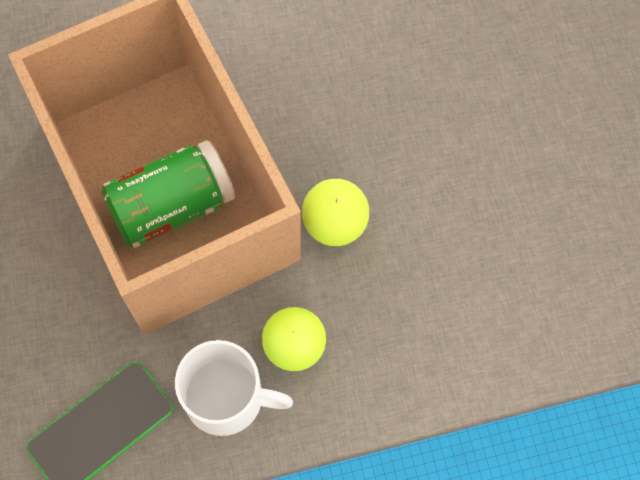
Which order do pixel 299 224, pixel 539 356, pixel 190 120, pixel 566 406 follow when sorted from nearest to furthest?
pixel 299 224 → pixel 539 356 → pixel 190 120 → pixel 566 406

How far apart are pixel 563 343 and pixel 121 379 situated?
0.51 meters

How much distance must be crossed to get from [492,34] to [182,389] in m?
0.59

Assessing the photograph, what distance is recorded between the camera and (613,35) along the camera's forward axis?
1377mm

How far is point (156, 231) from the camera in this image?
1229 mm

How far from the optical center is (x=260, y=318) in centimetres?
125.4

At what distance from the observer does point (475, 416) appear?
1224 mm

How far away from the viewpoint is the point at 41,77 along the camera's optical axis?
1.22 meters

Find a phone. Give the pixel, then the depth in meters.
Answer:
(100, 426), 1.204 meters

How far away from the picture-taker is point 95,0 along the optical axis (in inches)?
54.29

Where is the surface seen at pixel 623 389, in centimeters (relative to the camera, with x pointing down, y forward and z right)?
(26.1, 189.7, 52.9)

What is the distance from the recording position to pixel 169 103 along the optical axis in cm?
133.3

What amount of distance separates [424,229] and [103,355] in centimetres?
40.1

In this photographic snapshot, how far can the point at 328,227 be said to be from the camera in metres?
1.23

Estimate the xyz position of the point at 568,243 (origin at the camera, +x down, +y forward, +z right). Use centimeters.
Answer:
(0.4, 129.0, 29.5)

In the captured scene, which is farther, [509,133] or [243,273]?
[509,133]

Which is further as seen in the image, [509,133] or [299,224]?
[509,133]

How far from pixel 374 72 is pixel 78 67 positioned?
36.3 centimetres

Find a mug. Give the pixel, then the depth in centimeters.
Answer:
(223, 388), 122.4 centimeters
